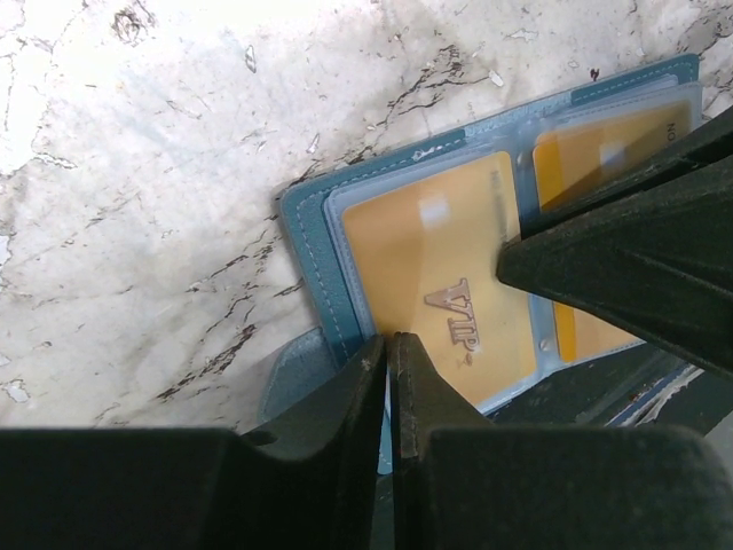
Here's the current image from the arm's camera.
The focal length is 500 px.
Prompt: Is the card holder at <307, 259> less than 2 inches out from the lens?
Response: no

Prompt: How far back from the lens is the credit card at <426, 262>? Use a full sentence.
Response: The credit card at <426, 262> appears at a camera distance of 147 millimetres.

